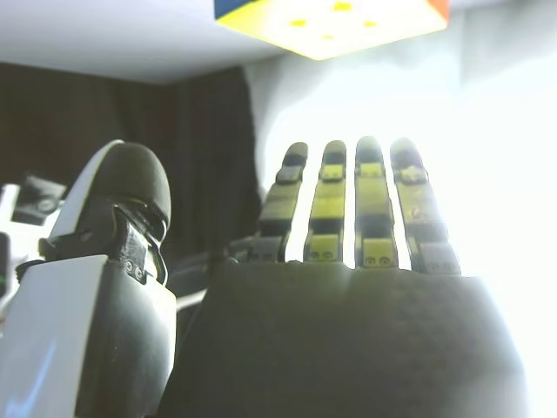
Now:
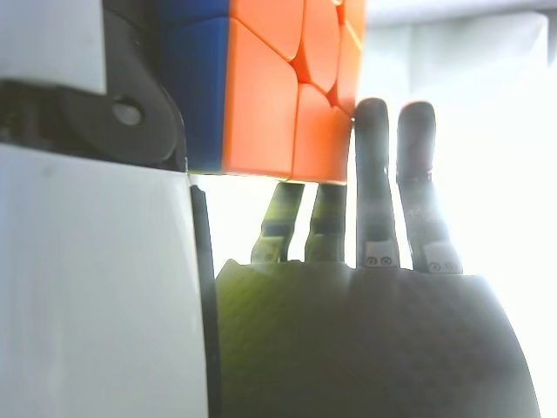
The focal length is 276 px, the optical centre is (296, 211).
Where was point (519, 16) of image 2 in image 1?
out of view
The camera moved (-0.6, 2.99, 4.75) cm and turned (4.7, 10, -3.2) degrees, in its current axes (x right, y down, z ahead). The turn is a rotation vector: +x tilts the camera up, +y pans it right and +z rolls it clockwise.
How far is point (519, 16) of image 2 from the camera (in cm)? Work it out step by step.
Match in image 1: out of view, so can't triangulate
Depth ≈ 30.0 cm
